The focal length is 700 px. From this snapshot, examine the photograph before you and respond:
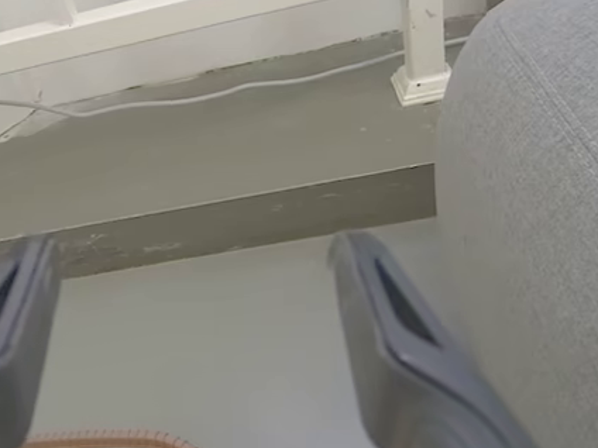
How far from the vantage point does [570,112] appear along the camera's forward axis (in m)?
0.359

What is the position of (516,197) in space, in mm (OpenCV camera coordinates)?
(108, -14, 375)

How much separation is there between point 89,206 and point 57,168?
0.395 feet

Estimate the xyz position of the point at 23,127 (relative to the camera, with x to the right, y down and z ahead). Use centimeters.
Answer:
(-41.1, -14.5, 98.6)

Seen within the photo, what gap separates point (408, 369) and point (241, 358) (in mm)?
591

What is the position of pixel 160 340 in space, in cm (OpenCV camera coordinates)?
(-14.0, 11.9, 69.6)

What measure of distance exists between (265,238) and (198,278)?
88 mm

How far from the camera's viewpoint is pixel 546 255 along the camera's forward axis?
34.4 centimetres

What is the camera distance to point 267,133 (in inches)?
33.28

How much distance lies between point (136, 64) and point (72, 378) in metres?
0.512

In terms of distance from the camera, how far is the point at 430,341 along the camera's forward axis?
0.298 feet

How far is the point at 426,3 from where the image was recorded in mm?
776

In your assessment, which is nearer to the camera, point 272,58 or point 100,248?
point 100,248

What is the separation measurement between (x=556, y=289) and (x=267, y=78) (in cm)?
67.9

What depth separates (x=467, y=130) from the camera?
17.49 inches

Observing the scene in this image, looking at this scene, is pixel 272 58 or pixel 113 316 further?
pixel 272 58

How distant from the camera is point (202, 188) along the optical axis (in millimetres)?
776

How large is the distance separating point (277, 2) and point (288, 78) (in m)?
0.194

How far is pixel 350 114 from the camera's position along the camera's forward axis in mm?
844

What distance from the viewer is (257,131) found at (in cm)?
84.9
